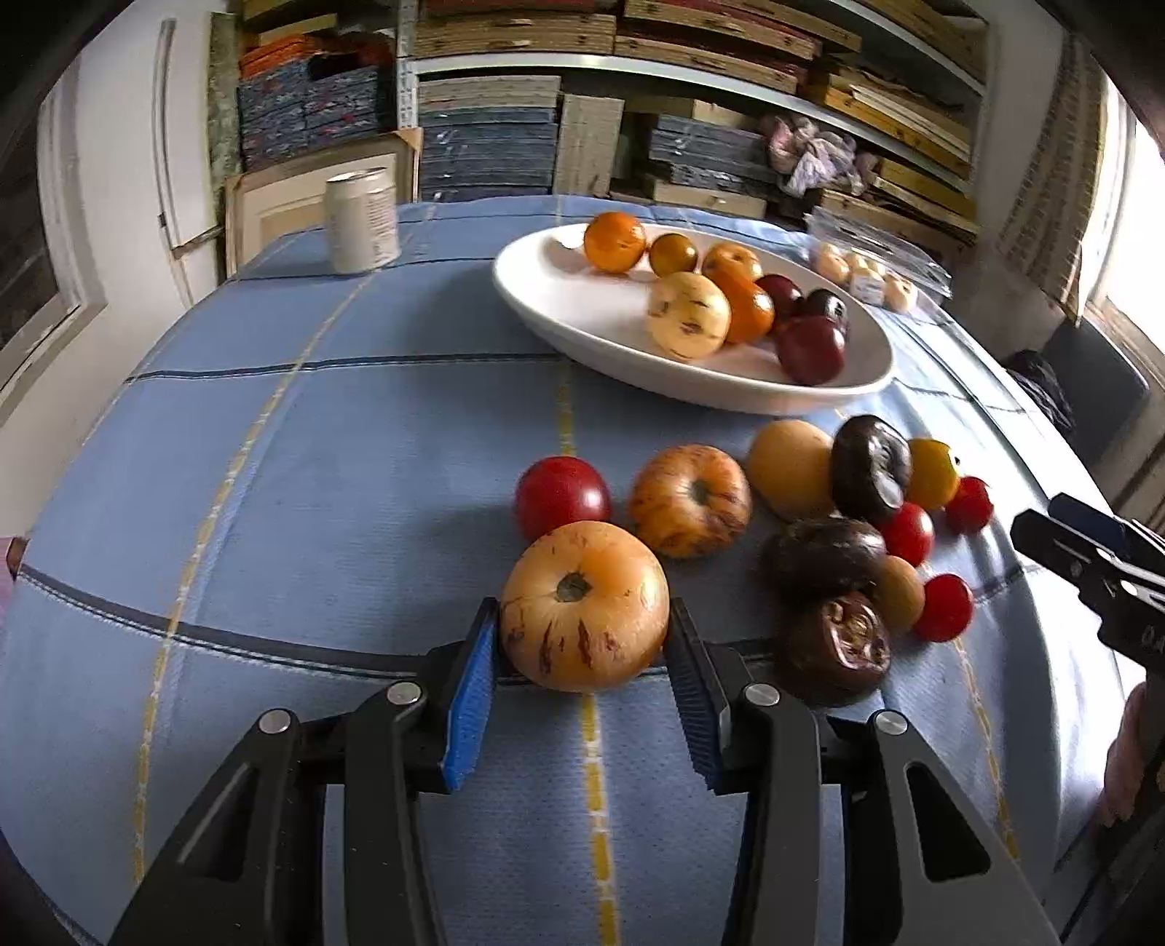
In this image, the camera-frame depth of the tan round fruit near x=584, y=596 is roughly 0.108 m.
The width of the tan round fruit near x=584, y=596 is 0.043 m.
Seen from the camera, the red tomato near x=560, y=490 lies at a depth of 0.136 m.
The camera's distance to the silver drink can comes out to 0.261 m.
